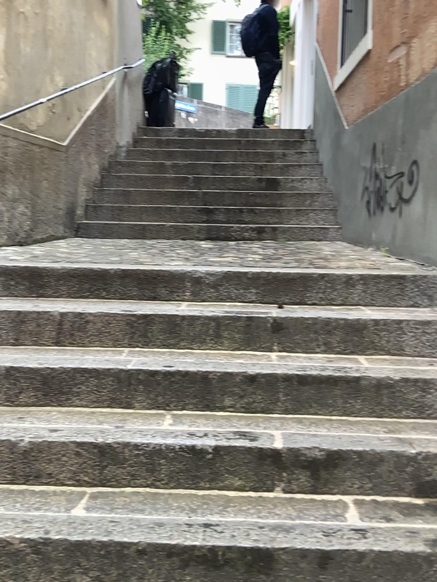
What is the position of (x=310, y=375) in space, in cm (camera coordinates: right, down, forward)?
(35, 31, 237)

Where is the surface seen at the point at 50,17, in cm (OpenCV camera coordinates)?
(-127, -206, 466)

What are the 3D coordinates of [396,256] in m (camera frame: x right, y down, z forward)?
(0.99, -0.19, 3.47)

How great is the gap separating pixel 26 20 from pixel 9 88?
0.60m

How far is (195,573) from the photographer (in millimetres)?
1765

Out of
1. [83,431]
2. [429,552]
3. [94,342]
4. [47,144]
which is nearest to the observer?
[429,552]

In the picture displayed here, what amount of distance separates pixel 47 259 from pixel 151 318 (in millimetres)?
719

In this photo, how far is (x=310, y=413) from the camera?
88.8 inches

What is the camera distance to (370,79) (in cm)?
404

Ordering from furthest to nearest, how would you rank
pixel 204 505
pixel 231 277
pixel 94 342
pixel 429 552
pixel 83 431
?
pixel 231 277
pixel 94 342
pixel 83 431
pixel 204 505
pixel 429 552

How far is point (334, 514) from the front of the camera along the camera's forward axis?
74.6 inches

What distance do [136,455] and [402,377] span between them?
3.34 ft

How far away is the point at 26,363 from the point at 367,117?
2783mm

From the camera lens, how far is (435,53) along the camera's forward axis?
322 cm

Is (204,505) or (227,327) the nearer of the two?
(204,505)

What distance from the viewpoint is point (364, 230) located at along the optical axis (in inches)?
168

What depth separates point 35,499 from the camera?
6.41 feet

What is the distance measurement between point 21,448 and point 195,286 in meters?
1.11

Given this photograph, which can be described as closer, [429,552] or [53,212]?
[429,552]

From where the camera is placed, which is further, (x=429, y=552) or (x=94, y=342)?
(x=94, y=342)

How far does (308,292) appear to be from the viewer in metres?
2.84

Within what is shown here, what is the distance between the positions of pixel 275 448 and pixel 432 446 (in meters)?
0.51

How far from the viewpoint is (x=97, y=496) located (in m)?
1.97
